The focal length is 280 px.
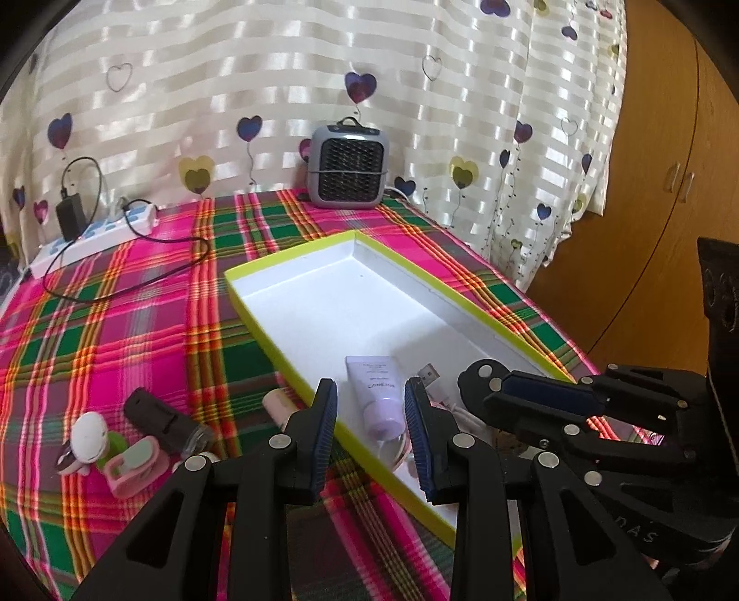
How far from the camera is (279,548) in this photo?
0.044 metres

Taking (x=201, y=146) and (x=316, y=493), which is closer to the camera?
(x=316, y=493)

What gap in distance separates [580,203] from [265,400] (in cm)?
94.1

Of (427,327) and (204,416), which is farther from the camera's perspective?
(427,327)

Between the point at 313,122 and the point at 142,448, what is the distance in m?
0.502

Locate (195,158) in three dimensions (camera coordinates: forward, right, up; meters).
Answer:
(0.352, -0.286, 0.256)

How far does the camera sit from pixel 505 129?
0.470 m

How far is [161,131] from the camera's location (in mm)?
286

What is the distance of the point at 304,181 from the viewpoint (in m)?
0.482

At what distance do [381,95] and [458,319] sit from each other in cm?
43.3

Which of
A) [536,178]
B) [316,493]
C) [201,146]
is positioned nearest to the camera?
[316,493]

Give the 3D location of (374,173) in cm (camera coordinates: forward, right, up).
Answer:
(39.1, 0.8, 21.2)

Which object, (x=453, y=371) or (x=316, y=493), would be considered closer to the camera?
(x=316, y=493)

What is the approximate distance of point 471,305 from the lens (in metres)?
0.231

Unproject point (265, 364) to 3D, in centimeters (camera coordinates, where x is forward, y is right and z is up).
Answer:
(19.7, -7.6, -3.7)

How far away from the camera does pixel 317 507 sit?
130 mm

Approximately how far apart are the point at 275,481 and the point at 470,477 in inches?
2.02

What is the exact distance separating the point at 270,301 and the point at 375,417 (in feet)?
0.481

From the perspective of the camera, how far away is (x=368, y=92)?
1.302ft

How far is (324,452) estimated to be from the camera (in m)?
0.083

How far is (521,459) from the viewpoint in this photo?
2.79 inches

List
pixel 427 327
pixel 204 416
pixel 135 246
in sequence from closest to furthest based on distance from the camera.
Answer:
pixel 204 416 → pixel 427 327 → pixel 135 246

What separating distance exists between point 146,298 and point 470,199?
647mm
